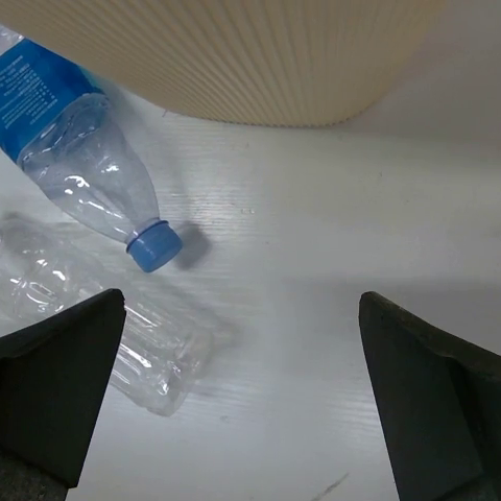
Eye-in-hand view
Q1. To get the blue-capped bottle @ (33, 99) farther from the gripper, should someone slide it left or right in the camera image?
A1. left

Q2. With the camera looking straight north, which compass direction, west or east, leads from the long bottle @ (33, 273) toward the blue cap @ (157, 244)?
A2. east

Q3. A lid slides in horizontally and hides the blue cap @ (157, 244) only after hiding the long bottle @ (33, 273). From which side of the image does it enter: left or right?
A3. left

